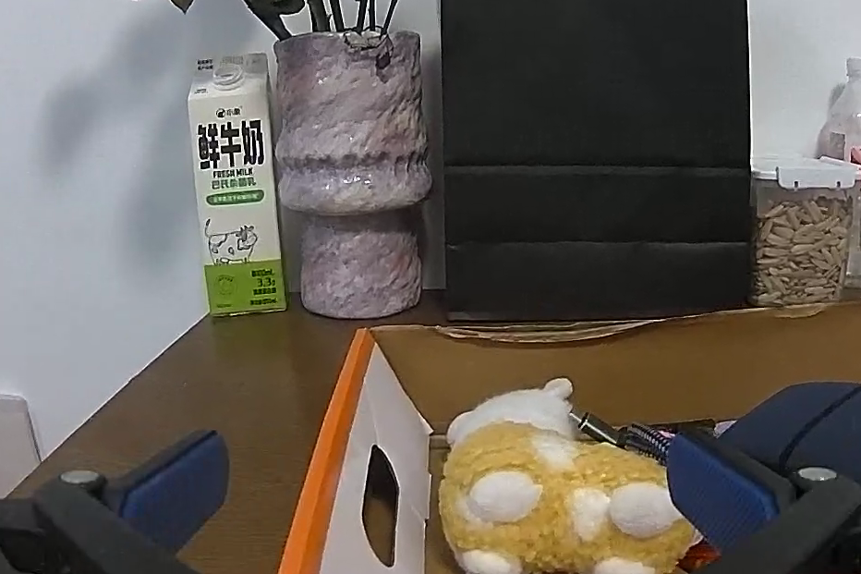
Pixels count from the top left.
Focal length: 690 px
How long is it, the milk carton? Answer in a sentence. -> The estimate for the length of the milk carton is 9.1 inches.
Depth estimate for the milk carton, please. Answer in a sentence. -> In camera coordinates, the milk carton has a depth of 23.2 inches.
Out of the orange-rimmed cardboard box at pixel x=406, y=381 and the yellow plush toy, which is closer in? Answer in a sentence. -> Of the orange-rimmed cardboard box at pixel x=406, y=381 and the yellow plush toy, the lower depth value goes to the yellow plush toy.
